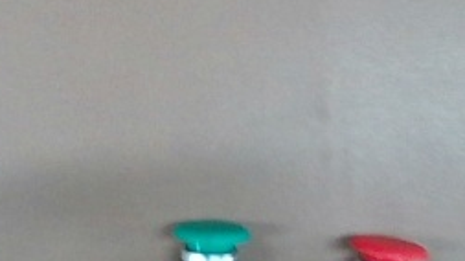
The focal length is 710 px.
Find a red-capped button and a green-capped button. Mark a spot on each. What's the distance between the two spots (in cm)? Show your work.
Red-capped button: pixel (386, 252), depth ≈ 33.6 cm
Green-capped button: pixel (206, 238), depth ≈ 33.6 cm
Difference across the image ≈ 8.5 cm
Depth difference = 33.6 − 33.6 = 0.0 cm
Straight-line distance = √(difference across the image² + depth difference²) = √(8.5² + 0.0²) = 8.5 cm
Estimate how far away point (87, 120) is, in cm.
37.1
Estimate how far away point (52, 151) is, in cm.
37.1
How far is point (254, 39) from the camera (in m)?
0.368
